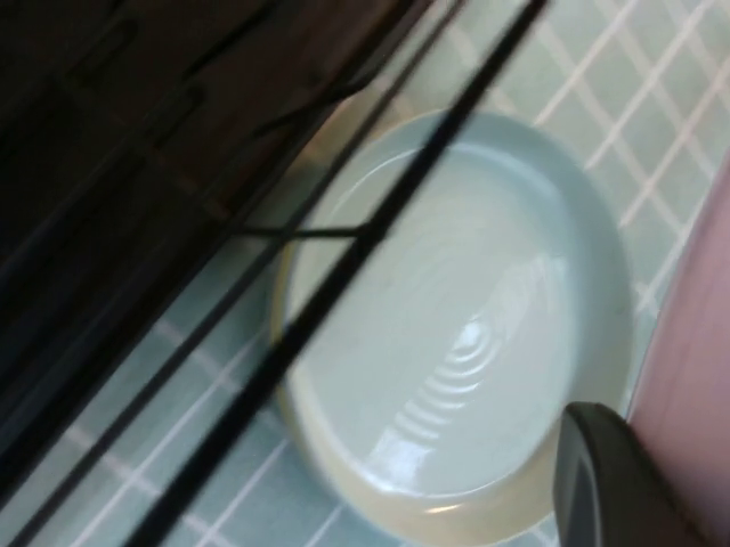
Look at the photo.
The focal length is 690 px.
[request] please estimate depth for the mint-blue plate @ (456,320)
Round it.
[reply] About 31 cm
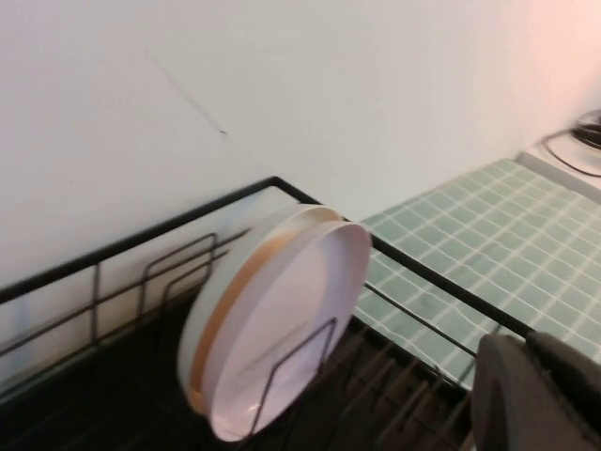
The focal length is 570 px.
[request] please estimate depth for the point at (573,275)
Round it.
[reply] About 82 cm
